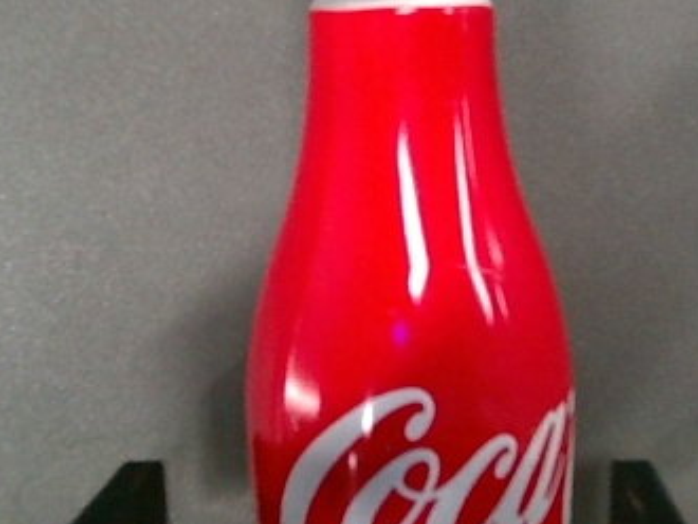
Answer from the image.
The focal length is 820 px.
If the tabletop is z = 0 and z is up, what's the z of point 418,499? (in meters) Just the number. 0.046
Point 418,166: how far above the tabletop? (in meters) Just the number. 0.038
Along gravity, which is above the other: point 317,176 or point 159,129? point 317,176
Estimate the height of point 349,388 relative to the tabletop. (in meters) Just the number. 0.044
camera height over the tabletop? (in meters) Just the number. 0.144
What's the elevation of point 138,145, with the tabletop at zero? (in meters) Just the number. 0.000
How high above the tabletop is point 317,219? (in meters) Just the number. 0.035
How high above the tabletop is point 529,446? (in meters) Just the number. 0.042
